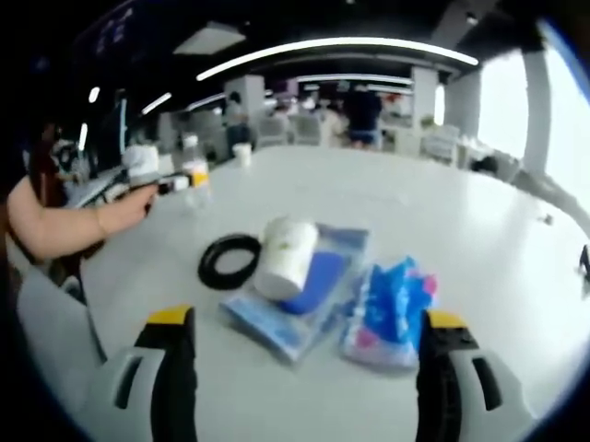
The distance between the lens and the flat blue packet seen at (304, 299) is 9 inches.
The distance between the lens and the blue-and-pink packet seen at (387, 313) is 7 inches.
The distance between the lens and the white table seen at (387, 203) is 17 inches.
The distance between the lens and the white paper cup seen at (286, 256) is 8 inches.
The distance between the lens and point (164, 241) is 13 inches.
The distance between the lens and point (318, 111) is 92 inches.
